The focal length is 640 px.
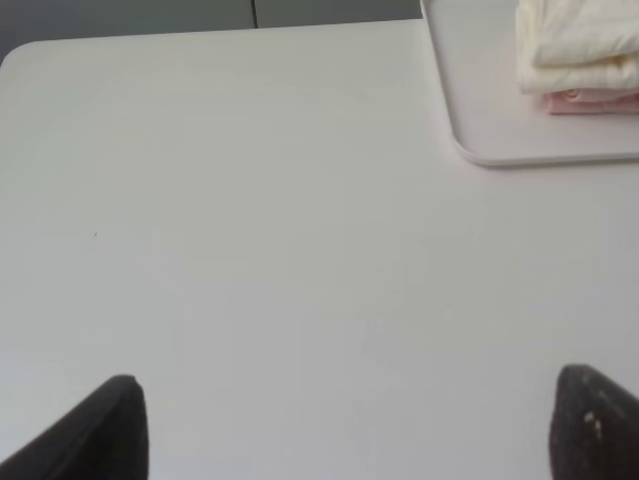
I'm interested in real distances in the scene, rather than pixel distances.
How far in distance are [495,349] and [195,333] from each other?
0.197 meters

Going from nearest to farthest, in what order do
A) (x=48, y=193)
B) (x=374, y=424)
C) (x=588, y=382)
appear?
1. (x=588, y=382)
2. (x=374, y=424)
3. (x=48, y=193)

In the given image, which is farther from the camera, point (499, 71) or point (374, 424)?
point (499, 71)

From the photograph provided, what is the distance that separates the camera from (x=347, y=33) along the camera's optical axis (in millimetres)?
652

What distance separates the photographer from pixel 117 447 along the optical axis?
9.7 cm

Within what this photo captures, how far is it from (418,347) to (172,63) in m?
0.377

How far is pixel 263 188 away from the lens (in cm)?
51.8

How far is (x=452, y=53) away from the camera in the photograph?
624 millimetres

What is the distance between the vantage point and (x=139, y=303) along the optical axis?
449mm

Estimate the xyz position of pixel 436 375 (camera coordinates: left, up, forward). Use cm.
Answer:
(-7.4, -8.5, 41.0)

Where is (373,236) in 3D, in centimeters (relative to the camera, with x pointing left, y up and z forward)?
(-4.0, 0.3, 48.4)

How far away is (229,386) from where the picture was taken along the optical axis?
1.340ft

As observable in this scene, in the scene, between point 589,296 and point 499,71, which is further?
point 499,71

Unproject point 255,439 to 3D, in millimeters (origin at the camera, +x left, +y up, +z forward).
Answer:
(38, -118, 387)

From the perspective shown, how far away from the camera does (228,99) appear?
0.590m

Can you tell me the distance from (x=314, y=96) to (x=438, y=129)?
0.118m

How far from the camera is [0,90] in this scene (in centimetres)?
60.2

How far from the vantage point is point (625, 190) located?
0.509 metres

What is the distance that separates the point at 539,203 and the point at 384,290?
0.488 ft

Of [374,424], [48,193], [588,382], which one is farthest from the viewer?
[48,193]

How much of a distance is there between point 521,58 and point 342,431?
0.352 meters

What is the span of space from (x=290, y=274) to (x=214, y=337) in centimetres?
7.1

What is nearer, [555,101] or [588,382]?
[588,382]
